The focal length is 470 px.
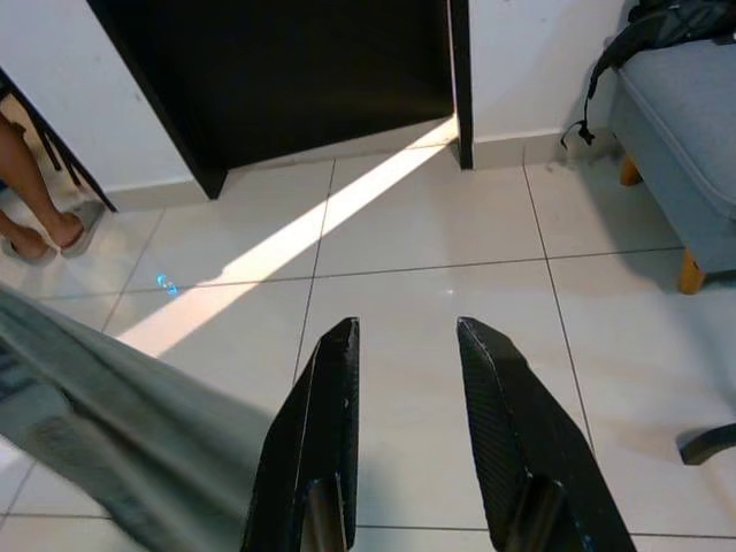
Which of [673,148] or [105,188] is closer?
[673,148]

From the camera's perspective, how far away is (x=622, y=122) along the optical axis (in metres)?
0.962

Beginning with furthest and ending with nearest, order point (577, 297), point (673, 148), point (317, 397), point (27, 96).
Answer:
point (27, 96) → point (577, 297) → point (673, 148) → point (317, 397)

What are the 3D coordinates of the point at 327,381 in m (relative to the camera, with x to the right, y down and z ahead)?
(-0.007, 0.020, 0.082)

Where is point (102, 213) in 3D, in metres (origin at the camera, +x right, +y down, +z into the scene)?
(-0.875, -0.187, 1.549)

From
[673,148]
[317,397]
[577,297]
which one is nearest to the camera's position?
[317,397]

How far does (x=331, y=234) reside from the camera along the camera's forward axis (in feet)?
4.116

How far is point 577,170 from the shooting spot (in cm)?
122.8

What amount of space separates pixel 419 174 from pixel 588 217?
47.5 cm

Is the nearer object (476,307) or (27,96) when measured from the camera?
(476,307)

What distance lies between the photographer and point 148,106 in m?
1.231

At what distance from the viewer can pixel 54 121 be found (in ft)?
4.207

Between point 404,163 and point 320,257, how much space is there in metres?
0.415

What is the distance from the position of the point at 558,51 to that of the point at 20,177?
1.453 meters

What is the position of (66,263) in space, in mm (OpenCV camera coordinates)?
(-913, -17, 1417)

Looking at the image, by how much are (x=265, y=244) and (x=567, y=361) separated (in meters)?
0.808

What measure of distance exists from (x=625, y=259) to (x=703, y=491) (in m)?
0.466

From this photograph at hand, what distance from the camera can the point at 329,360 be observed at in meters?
0.087

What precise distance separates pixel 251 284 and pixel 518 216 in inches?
27.16

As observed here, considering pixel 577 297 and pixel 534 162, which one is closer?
pixel 577 297

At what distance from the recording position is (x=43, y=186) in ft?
4.543

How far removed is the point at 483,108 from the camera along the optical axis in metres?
1.185

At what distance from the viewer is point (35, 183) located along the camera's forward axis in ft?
4.432
